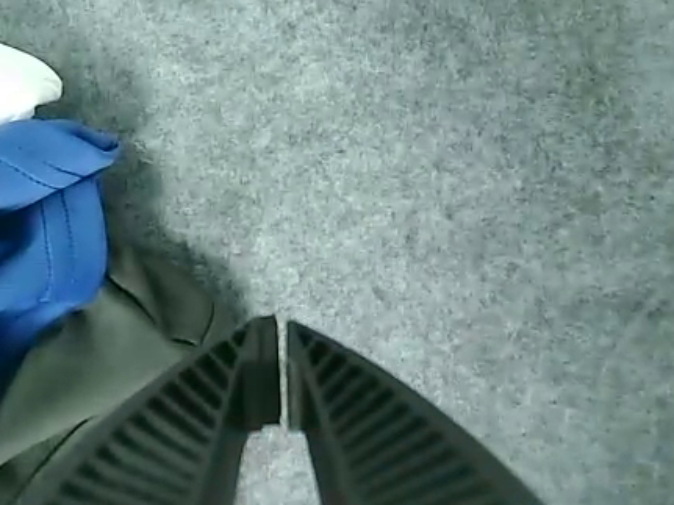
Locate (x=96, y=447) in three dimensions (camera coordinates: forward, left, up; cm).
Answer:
(9.5, 3.2, -2.6)

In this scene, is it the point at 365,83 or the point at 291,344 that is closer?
the point at 291,344

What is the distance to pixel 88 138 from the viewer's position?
0.22 metres

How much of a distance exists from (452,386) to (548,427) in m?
0.04

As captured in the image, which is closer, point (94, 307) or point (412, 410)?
point (412, 410)

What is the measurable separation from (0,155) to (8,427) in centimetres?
8.3

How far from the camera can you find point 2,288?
0.20 metres

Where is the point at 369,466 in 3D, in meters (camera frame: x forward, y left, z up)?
(0.094, -0.004, -0.028)

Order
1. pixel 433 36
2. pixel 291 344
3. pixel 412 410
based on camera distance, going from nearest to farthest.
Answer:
pixel 412 410, pixel 291 344, pixel 433 36

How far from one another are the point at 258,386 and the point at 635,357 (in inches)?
7.15

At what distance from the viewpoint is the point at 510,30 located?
24.2 centimetres

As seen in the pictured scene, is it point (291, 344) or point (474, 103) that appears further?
point (474, 103)

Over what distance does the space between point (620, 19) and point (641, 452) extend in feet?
0.50

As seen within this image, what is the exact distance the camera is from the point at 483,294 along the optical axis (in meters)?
0.26

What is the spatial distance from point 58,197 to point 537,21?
170mm

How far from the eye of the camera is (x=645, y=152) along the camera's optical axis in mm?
246

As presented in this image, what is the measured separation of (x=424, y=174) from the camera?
251mm

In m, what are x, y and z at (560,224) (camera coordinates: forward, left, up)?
(0.251, -0.079, 0.010)

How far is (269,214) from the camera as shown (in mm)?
255

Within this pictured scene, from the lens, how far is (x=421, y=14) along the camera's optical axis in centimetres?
24.3

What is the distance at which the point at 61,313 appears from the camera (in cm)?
22.7

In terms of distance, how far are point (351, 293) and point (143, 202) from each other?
0.08m

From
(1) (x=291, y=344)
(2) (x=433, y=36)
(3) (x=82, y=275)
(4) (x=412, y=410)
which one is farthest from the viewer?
(2) (x=433, y=36)
